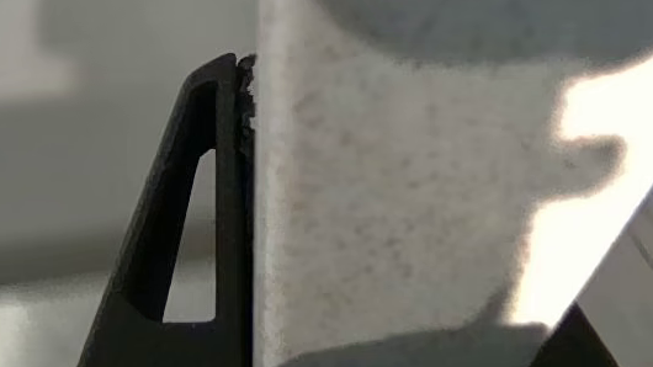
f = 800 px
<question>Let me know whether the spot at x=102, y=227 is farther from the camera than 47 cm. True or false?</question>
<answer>false</answer>
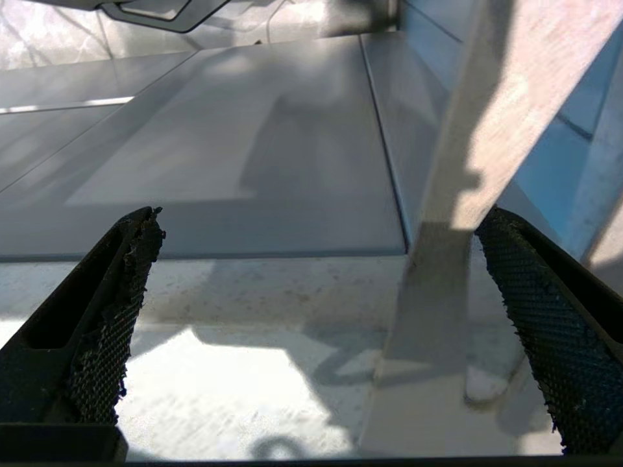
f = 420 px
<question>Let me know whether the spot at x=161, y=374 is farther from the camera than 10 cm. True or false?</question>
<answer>true</answer>
